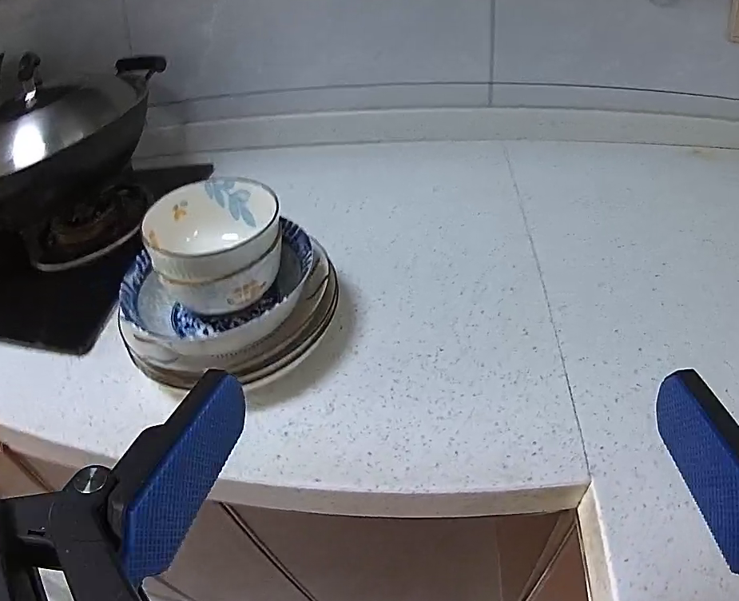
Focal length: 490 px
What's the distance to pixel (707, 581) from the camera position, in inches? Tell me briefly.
From the lens, pixel (707, 581) is about 8.2 inches away.
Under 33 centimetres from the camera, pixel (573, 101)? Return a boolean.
False
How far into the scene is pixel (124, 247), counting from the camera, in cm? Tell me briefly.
The range from the camera to pixel (124, 247) is 54.2 centimetres.
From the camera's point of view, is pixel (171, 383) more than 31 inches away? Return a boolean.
False
